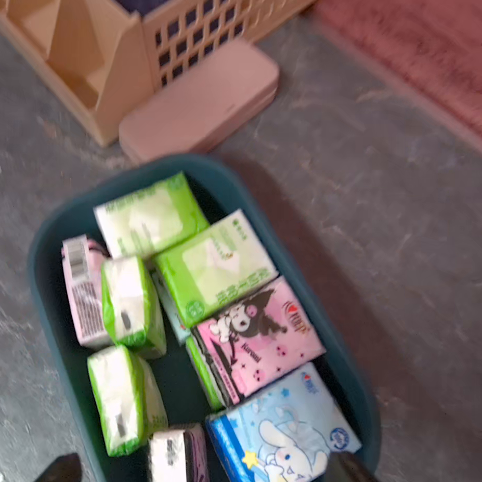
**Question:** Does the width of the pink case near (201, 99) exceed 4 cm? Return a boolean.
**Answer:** True

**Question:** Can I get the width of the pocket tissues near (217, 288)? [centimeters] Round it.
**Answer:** The pocket tissues near (217, 288): about 5 cm.

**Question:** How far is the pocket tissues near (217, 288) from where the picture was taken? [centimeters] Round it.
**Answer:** 24 cm, roughly.

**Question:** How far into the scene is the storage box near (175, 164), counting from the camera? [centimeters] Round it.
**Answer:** The camera is 27 cm from the storage box near (175, 164).

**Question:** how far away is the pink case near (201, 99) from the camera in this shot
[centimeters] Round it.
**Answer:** Around 33 cm.

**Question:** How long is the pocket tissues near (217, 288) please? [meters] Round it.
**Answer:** I'd say 0.07 m.

